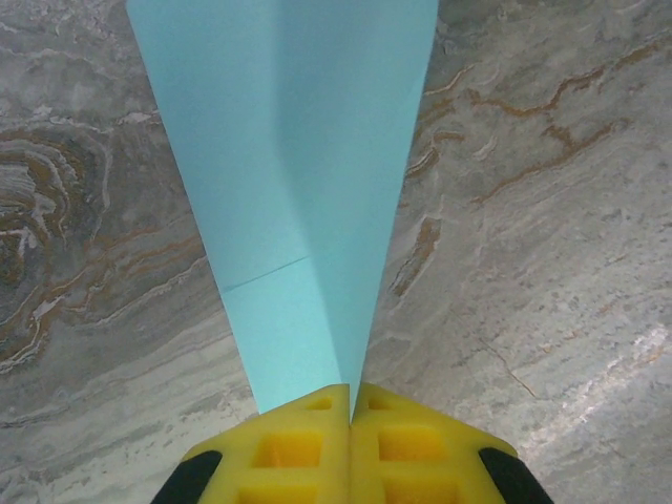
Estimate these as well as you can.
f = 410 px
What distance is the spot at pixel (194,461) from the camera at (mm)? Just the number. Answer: 61
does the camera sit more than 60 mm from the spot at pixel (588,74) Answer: yes
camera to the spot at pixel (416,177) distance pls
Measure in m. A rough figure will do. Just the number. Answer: 0.12
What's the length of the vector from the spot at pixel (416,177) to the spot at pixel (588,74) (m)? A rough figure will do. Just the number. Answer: 0.06
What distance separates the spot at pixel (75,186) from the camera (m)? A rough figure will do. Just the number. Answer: 0.13
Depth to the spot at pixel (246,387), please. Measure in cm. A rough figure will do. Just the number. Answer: 12
